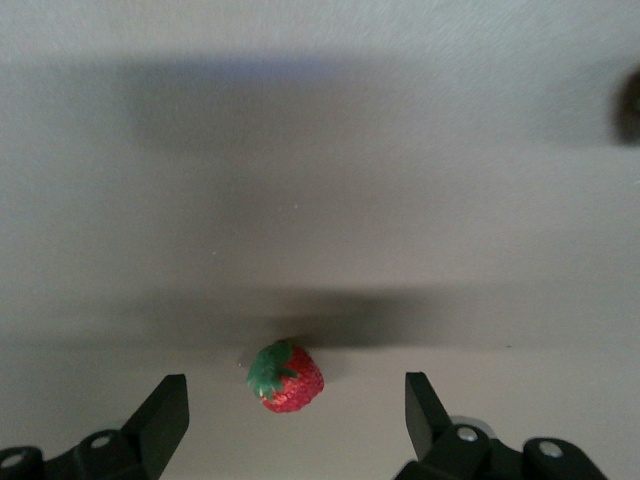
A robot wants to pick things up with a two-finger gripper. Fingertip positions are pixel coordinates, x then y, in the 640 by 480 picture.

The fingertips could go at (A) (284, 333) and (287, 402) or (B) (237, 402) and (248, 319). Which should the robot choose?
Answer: A

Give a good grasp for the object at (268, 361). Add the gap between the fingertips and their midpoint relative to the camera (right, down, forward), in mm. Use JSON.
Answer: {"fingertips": [[239, 323], [332, 416]], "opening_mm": 77, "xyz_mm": [-17, 67, 196]}

